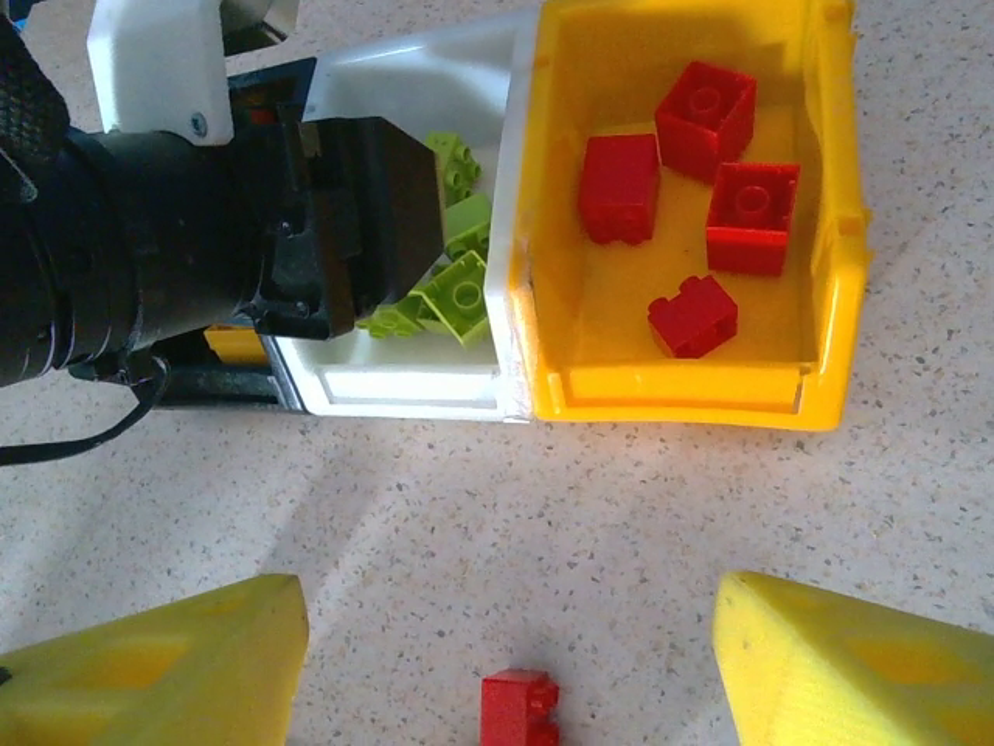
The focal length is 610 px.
### From the camera's view, to which side is the gripper displaced from the red lego at (705, 117), right or left?
[1] left
[2] right
[1]

### Right or left: which direction should I push the red lego at (705, 117) to close its gap with the photo's centre line?
[1] right
[2] left
[2]

